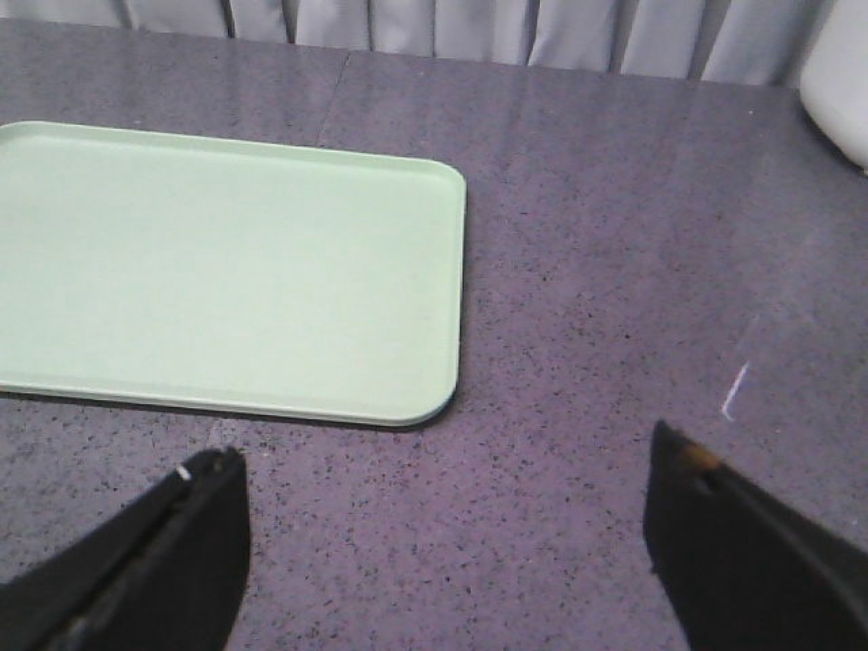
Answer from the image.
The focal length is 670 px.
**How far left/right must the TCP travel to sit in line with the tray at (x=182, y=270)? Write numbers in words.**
Left: seven inches.

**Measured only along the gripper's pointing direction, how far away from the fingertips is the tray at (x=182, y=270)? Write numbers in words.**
Twelve inches.

